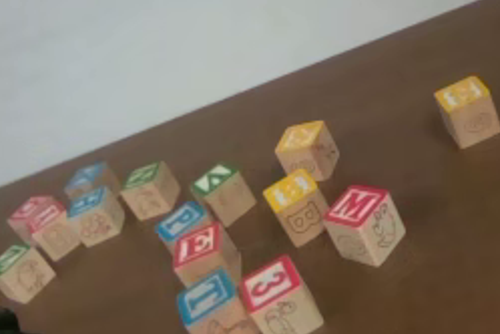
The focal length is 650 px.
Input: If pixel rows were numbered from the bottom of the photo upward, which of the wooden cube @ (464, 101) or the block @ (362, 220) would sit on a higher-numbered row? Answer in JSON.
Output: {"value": "the wooden cube"}
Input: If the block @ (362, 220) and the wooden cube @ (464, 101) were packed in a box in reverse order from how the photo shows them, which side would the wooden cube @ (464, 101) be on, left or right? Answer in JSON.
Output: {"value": "left"}
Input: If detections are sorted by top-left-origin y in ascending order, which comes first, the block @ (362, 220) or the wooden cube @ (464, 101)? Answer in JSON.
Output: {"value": "the wooden cube"}
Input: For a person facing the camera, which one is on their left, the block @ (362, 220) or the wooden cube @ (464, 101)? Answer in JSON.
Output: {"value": "the wooden cube"}
